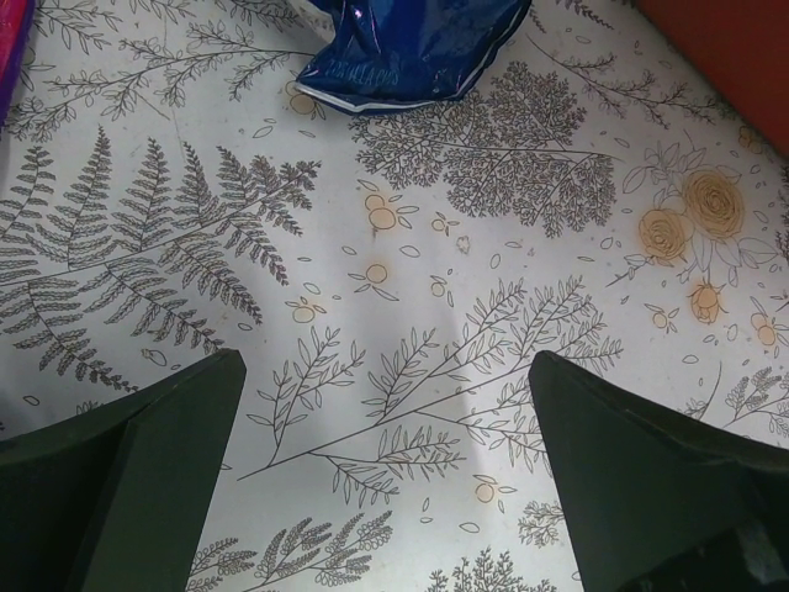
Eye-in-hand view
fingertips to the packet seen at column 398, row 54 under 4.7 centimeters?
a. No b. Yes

a. No

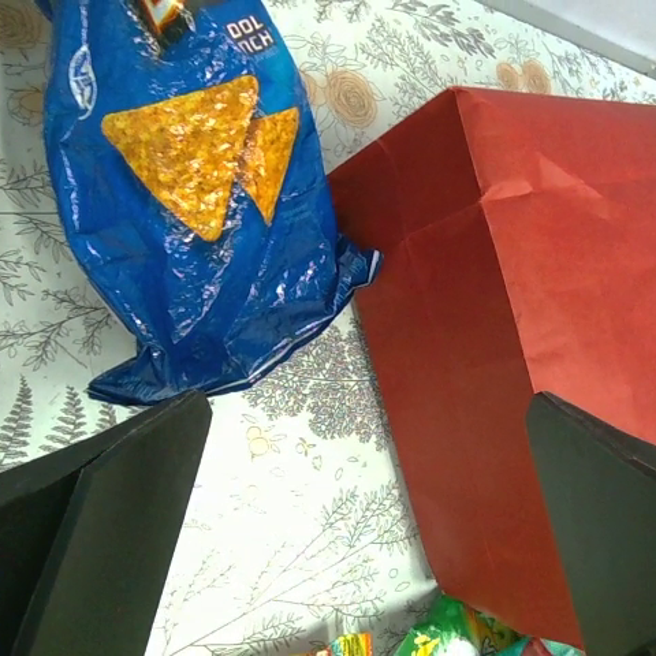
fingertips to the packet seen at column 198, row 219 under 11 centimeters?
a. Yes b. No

b. No

